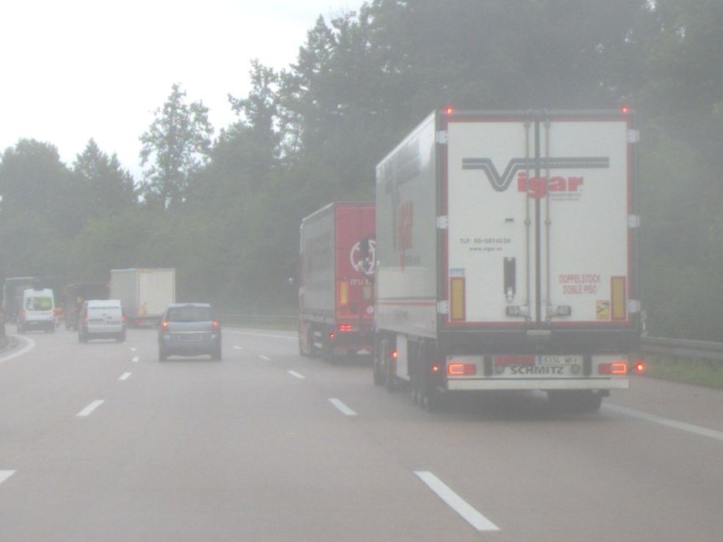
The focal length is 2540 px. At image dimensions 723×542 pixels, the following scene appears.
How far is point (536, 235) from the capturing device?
3170cm

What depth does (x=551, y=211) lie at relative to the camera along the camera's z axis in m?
31.7

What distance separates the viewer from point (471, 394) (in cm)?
3168

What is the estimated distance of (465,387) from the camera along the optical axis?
104ft

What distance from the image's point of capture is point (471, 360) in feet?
104

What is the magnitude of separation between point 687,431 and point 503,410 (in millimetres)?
2280

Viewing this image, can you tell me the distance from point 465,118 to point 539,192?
1.30 m

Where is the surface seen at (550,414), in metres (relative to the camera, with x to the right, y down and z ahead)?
(2.36, 1.77, 31.69)

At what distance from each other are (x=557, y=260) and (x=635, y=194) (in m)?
1.26

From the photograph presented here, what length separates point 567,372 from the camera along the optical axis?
31755 mm

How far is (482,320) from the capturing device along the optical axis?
3162cm

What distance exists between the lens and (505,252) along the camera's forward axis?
104ft

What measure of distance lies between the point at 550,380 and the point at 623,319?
1.17 metres

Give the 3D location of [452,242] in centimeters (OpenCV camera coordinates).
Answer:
(114, -35, 3171)

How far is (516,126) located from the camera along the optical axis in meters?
31.6

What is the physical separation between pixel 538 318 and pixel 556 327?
0.28m

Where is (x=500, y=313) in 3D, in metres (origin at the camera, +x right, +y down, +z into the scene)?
(1.72, 0.52, 31.60)

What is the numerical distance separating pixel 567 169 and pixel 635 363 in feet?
8.31
